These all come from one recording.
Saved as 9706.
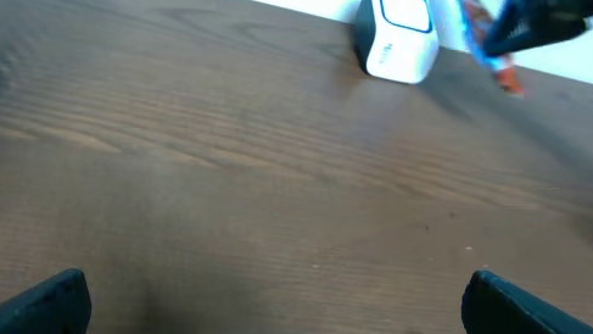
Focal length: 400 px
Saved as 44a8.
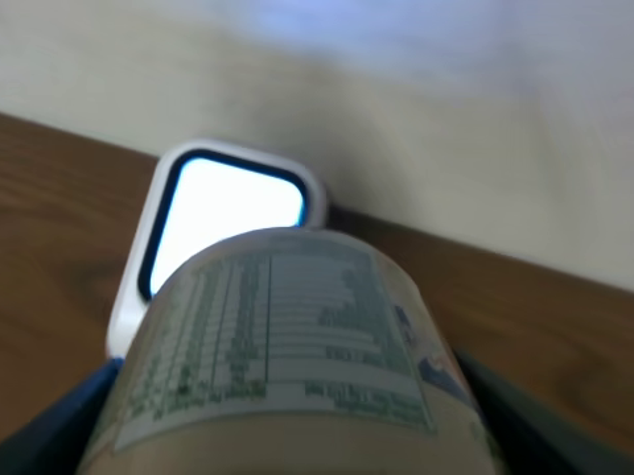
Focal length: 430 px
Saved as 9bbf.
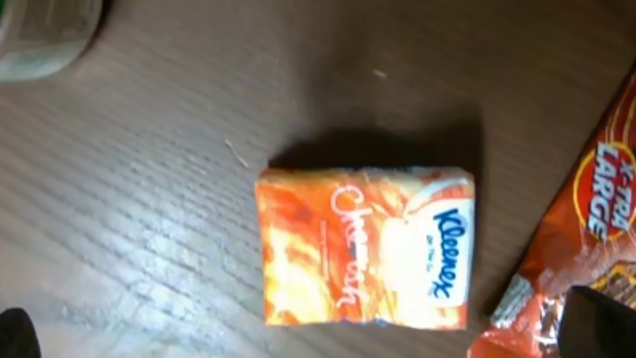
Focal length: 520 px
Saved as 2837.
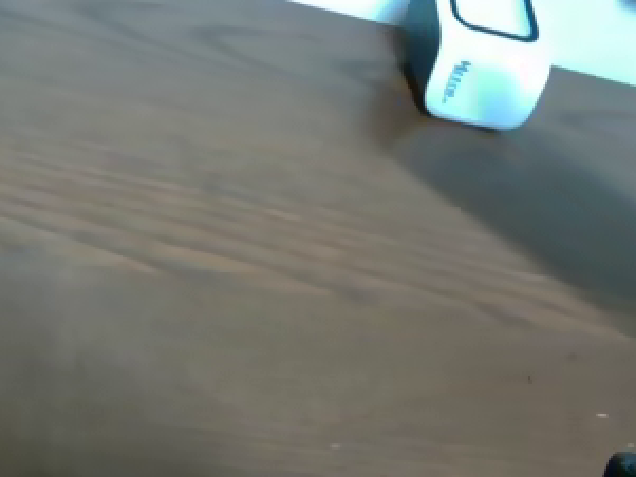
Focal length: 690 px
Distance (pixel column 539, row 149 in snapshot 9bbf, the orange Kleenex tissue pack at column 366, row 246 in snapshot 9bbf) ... 0.075 m
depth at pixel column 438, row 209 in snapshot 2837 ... 0.429 m
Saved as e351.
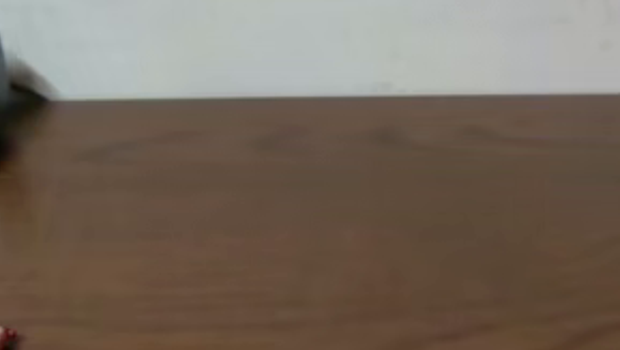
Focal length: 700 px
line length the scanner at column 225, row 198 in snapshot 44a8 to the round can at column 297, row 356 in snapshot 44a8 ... 0.161 m
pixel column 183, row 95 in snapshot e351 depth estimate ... 0.600 m
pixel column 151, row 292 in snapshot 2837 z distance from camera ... 0.307 m
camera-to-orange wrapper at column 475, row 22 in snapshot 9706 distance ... 0.430 m
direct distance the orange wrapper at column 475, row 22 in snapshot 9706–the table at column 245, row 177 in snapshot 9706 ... 0.305 m
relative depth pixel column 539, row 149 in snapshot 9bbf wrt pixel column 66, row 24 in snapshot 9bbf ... 0.032 m
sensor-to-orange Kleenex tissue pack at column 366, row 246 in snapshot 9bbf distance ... 0.172 m
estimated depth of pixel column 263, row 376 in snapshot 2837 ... 0.292 m
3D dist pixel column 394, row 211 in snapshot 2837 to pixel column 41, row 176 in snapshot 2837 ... 0.200 m
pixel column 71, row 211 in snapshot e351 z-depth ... 0.443 m
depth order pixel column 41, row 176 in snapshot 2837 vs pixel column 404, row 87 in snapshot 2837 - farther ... Pixel column 404, row 87 in snapshot 2837
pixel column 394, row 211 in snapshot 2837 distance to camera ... 0.412 m
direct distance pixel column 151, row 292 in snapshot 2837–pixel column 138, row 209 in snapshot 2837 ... 0.056 m
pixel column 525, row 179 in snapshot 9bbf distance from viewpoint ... 0.195 m
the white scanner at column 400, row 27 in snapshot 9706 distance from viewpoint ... 0.481 m
